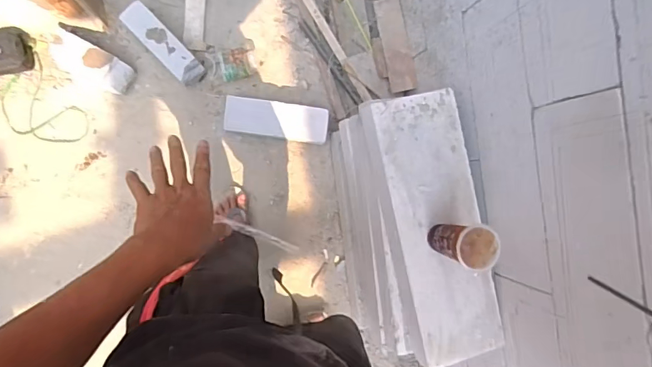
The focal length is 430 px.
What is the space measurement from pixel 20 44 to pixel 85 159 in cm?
34.8

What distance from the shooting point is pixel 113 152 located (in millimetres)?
1263

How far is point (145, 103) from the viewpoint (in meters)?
1.287

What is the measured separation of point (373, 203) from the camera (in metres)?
1.041

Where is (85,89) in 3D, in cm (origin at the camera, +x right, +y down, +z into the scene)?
(-69.5, -27.1, 124.8)

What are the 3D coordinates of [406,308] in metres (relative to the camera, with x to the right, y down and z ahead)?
(0.186, 0.288, 0.998)

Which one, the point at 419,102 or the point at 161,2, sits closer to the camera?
the point at 419,102

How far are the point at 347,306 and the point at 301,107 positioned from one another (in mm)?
634

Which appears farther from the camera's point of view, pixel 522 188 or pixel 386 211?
pixel 386 211

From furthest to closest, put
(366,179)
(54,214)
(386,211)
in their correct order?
(54,214)
(366,179)
(386,211)

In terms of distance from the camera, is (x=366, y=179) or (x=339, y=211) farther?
(x=339, y=211)

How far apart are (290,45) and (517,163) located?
793 mm

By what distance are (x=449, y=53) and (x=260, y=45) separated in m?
0.584

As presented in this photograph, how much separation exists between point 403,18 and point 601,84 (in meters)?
0.797

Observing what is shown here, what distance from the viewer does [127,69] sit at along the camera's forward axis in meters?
1.230

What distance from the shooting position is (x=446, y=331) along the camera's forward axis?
3.207 ft

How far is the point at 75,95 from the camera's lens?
126.0 cm

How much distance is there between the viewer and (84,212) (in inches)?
50.02

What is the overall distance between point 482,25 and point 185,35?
2.808ft

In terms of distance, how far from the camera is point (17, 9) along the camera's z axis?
1.128 m

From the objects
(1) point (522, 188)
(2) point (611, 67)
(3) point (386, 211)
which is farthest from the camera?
(3) point (386, 211)

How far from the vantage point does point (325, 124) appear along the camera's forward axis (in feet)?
4.194

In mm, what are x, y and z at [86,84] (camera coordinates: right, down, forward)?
(-690, -284, 1246)
